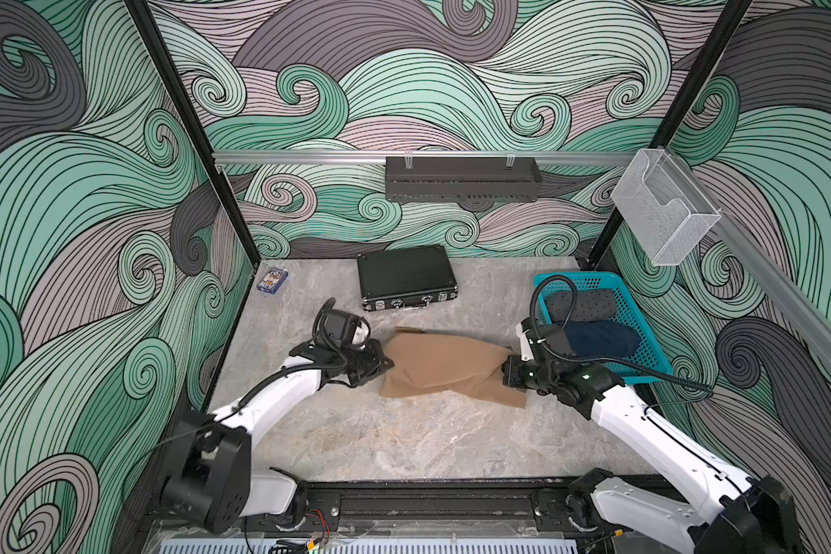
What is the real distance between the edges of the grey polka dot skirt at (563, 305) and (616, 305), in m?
0.15
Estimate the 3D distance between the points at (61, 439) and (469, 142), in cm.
104.2
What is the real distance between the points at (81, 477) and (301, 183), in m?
0.82
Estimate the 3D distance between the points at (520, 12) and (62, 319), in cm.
102.8
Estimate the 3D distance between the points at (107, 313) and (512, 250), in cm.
112.0
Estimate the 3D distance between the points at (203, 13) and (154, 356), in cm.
73.4
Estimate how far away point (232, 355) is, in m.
1.00
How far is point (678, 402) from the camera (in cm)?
89.8
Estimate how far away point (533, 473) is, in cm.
80.6
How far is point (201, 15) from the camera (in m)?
0.73
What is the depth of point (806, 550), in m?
0.61
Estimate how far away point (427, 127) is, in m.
0.92
